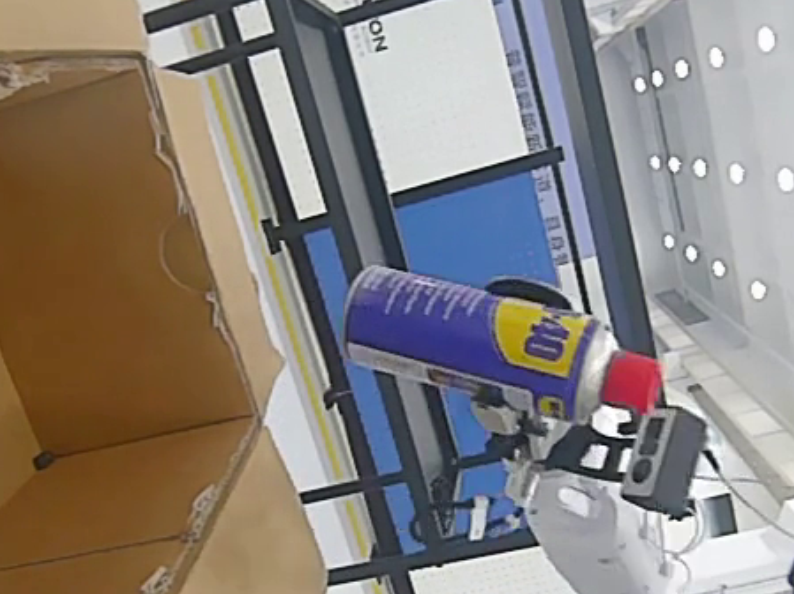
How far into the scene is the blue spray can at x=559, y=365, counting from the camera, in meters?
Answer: roughly 0.485 meters
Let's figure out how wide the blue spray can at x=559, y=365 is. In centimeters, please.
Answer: roughly 5.6 centimeters
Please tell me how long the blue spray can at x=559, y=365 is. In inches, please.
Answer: roughly 7.6 inches
